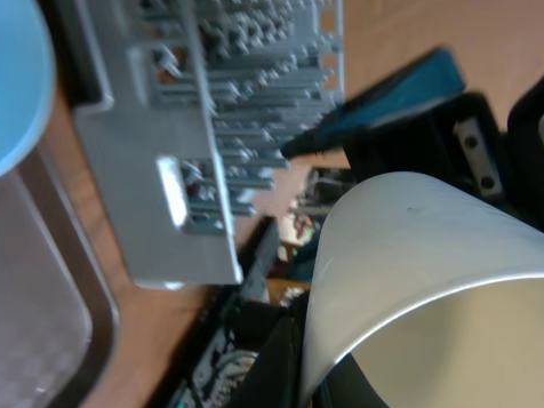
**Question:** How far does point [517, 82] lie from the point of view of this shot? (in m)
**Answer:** Approximately 0.675 m.

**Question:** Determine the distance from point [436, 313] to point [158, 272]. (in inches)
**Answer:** Just about 9.6 in.

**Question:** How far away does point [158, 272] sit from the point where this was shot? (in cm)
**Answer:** That's 31.1 cm.

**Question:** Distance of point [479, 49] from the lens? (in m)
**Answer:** Around 0.672 m.

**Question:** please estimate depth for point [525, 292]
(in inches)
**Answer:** Approximately 3.7 in.

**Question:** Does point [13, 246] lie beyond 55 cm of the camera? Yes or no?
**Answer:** No

